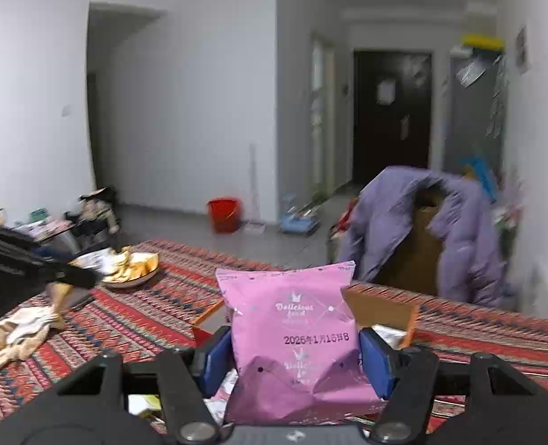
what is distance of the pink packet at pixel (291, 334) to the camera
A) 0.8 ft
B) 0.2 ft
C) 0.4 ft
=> C) 0.4 ft
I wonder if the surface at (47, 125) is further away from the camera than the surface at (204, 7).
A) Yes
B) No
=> B) No
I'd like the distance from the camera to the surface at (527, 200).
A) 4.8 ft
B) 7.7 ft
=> A) 4.8 ft
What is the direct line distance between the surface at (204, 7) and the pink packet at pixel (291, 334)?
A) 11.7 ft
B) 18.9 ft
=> A) 11.7 ft
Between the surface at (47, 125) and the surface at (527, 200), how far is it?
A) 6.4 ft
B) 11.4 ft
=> B) 11.4 ft
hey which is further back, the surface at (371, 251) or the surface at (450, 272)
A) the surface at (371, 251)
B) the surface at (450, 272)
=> A) the surface at (371, 251)
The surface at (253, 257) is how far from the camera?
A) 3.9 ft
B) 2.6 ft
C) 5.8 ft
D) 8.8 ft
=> D) 8.8 ft
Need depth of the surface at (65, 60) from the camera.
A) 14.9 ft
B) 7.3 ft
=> B) 7.3 ft
